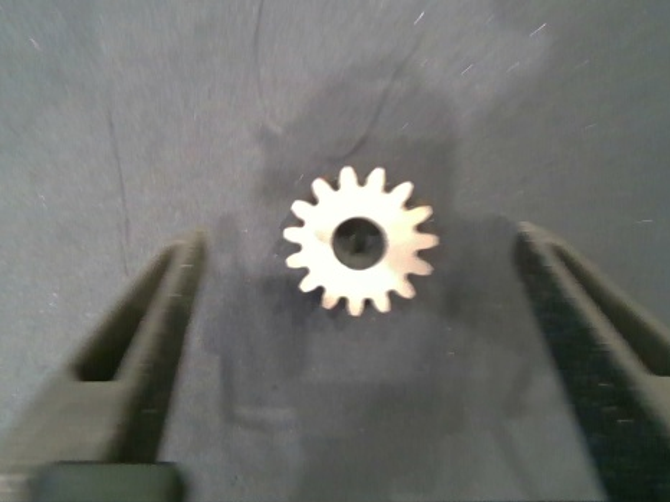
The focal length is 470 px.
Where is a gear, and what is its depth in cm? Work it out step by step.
Location: (357, 206)
Endpoints: (353, 170), (367, 298)
Size in the image = sqrt((367 - 353)^2 + (298 - 170)^2) = 129 px
Real size ≈ 3.5 cm
Distance from the camera = focal length * real size / size in the image = 470 * 3.5 / 129 = 12.8 cm
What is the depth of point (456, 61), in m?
0.135
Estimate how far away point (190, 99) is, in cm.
14.7
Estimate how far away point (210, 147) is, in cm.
15.0
